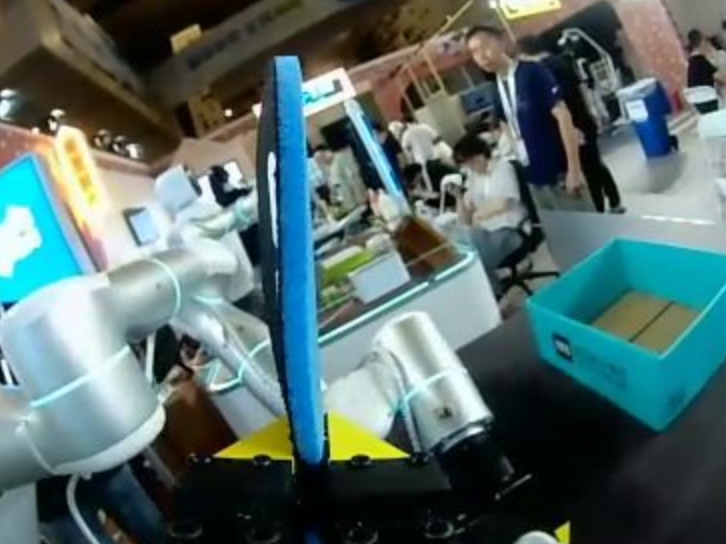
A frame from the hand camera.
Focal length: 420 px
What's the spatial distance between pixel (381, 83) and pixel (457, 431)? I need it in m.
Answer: They're about 6.739 metres apart.
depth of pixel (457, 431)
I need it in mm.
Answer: About 465 millimetres.
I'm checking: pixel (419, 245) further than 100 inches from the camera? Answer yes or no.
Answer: no
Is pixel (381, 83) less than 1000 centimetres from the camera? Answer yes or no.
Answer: yes
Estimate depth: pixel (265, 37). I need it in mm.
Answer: Approximately 5705 millimetres.
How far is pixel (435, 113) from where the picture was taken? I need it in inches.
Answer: That's 243.3 inches.
